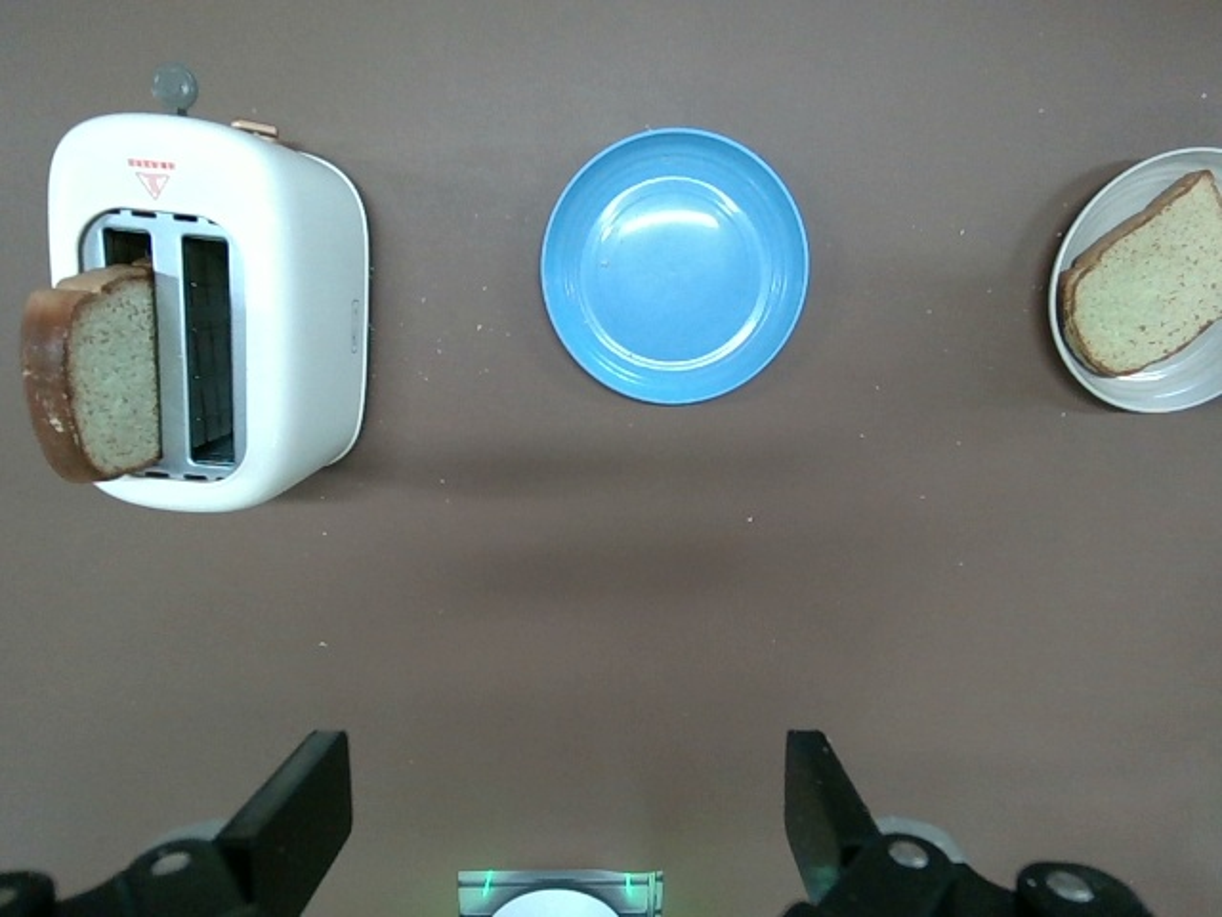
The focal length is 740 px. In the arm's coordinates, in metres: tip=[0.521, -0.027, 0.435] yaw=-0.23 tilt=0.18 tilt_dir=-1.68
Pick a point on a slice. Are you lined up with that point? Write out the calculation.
Slice: at (86, 329)
Spot straight below the gripper: (590, 396)
Error right in the picture ≈ -0.240 m
Error up in the picture ≈ 0.078 m
Picture right, in the arm's axes = (cos(yaw), sin(yaw)) = (cos(-0.23), sin(-0.23)) = (0.974, -0.228)
Picture up, in the arm's axes = (-sin(yaw), cos(yaw)) = (0.228, 0.974)
Move = error right · picture right + error up · picture up = -0.240 · (0.974, -0.228) + 0.078 · (0.228, 0.974) = (-0.216, 0.131) m
Goal = tip + move = (0.521, -0.027) + (-0.216, 0.131) = (0.305, 0.104) m
Length of the move = √((-0.216)² + 0.131²) = 0.253 m
Lined up (within 0.02 m)? 0.253 ≥ 0.02, so no
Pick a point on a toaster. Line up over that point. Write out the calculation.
Toaster: at (252, 228)
Spot straight below the gripper: (590, 396)
Error right in the picture ≈ -0.180 m
Error up in the picture ≈ 0.126 m
Picture right, in the arm's axes = (cos(yaw), sin(yaw)) = (cos(-0.23), sin(-0.23)) = (0.974, -0.228)
Picture up, in the arm's axes = (-sin(yaw), cos(yaw)) = (0.228, 0.974)
Move = error right · picture right + error up · picture up = -0.180 · (0.974, -0.228) + 0.126 · (0.228, 0.974) = (-0.147, 0.164) m
Goal = tip + move = (0.521, -0.027) + (-0.147, 0.164) = (0.374, 0.137) m
Length of the move = √((-0.147)² + 0.164²) = 0.220 m
Lined up before moving (within 0.02 m)? 0.220 ≥ 0.02, so no
